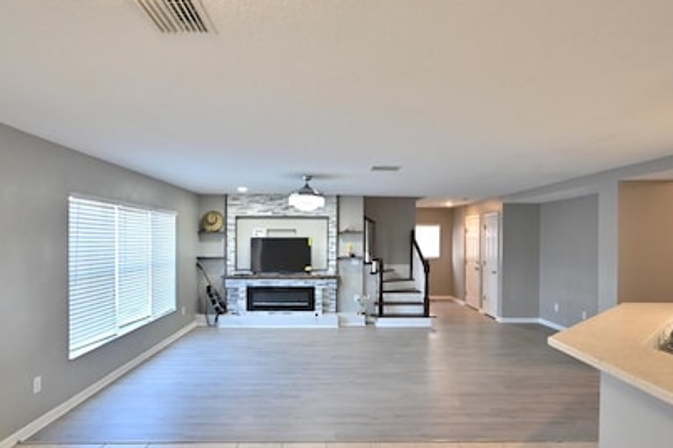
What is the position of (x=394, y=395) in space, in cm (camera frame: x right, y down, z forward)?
(58, 172, 422)

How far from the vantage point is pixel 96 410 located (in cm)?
377

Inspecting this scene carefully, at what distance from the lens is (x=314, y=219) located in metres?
8.08

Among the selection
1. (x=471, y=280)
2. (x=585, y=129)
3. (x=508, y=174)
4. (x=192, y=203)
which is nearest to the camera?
(x=585, y=129)

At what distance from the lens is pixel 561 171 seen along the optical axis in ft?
17.1

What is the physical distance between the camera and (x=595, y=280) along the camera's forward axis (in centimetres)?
653

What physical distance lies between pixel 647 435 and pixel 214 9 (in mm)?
2447

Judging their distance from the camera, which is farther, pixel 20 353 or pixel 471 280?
pixel 471 280

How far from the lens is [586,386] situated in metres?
4.47

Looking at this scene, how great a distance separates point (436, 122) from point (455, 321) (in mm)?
5922

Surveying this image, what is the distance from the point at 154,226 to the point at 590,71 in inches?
213

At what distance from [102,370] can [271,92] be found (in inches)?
145

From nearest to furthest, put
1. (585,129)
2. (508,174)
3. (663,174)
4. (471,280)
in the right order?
(585,129) → (663,174) → (508,174) → (471,280)

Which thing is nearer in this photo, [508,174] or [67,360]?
[67,360]

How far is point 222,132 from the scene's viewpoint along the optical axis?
3.30 meters

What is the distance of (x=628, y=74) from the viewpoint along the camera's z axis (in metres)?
2.14

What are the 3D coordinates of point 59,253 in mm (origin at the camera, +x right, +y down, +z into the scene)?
(-2469, 269, 3762)

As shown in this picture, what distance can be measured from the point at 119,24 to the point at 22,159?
2.34 meters

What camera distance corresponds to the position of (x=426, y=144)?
374cm

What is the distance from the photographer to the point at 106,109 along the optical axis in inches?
108

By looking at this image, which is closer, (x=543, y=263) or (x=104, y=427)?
(x=104, y=427)

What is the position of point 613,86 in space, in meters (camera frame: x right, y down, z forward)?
(1.45, -0.71, 2.31)

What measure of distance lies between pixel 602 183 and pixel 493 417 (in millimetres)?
3360
